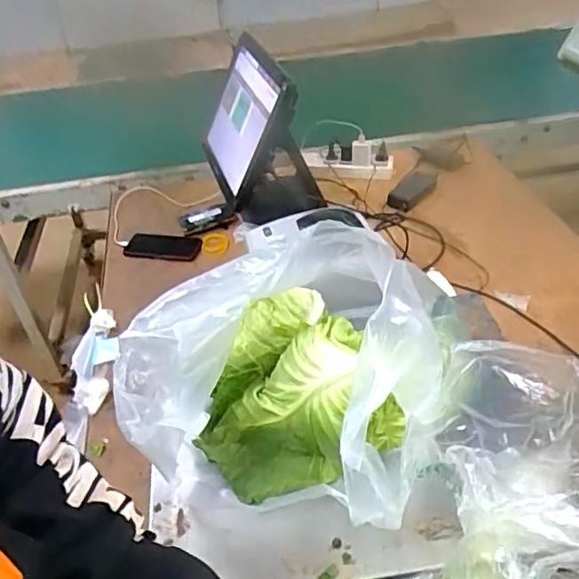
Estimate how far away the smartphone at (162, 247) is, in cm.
126.8
